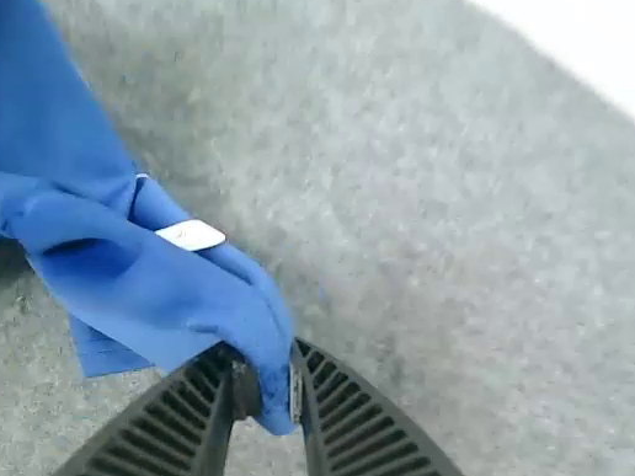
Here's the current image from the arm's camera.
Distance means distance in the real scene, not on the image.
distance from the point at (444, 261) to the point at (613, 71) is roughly 10in
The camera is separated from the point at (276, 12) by 16in.
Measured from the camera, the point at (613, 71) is 19in away.
